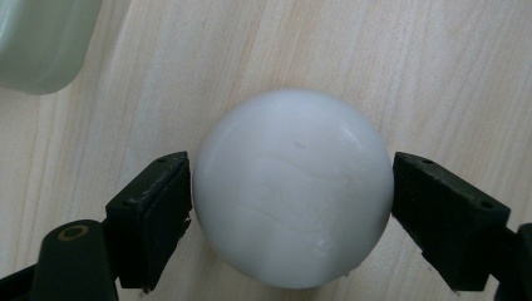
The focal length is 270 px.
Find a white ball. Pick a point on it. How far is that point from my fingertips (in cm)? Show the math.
Where the fingertips would meet: at (289, 168), depth ≈ 11.4 cm
White ball: at (292, 184), depth ≈ 7.3 cm
Forward = object depth - fingertip depth = 7.3 - 11.4 = -4.1 cm
Right of the fingertips ≈ -0.2 cm
Down from the fingertips ≈ 0.2 cm
Distance = sqrt(forward^2 + right^2 + down^2) = sqrt((-4.1)^2 + (-0.2)^2 + 0.2^2) = 4.1 cm
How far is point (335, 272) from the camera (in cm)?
8.6
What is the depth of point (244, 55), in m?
0.11
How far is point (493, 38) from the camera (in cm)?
11.4
